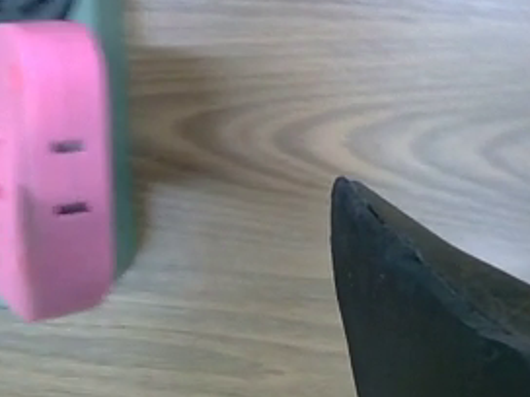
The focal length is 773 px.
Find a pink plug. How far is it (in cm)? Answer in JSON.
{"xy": [47, 166], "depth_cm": 15.5}
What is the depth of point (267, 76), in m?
0.233
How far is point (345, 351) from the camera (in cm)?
23.7
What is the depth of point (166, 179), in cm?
24.0
